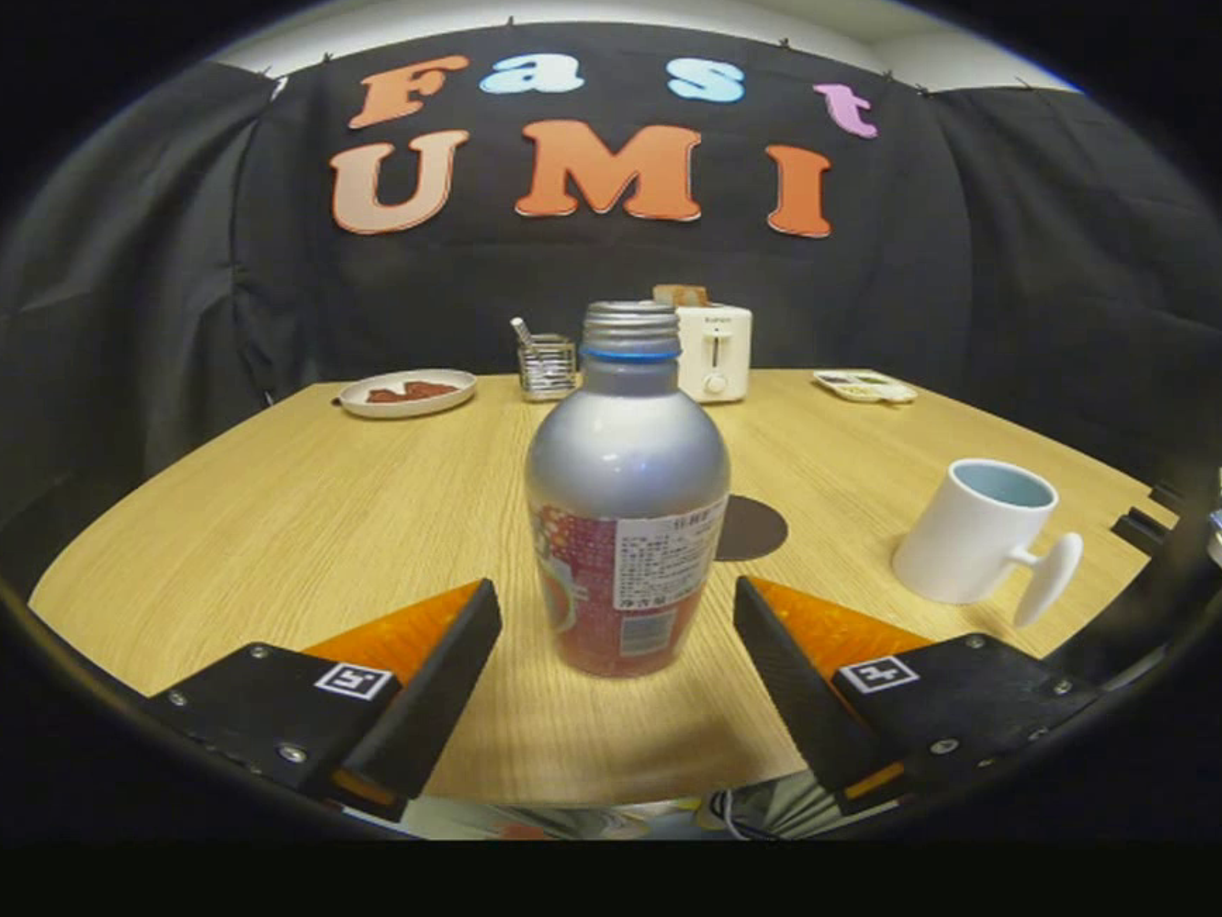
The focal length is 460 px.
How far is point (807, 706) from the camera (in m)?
0.076
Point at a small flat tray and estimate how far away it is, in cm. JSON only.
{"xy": [865, 386], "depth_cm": 58.7}
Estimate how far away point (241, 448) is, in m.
0.412
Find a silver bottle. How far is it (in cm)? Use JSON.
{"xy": [625, 493], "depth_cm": 11.9}
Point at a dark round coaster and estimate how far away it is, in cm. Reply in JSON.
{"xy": [752, 526], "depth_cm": 27.2}
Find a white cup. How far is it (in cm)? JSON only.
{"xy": [976, 530], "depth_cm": 14.9}
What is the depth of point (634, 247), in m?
0.680
